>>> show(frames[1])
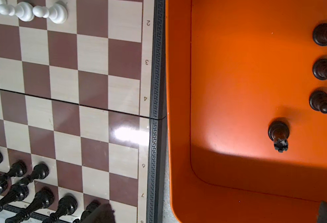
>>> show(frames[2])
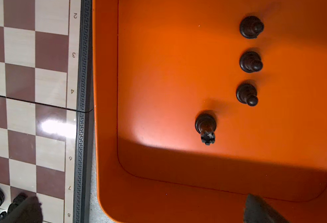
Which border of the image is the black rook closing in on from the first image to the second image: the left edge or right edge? Left edge.
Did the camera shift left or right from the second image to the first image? Left.
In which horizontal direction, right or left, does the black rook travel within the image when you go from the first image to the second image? Left.
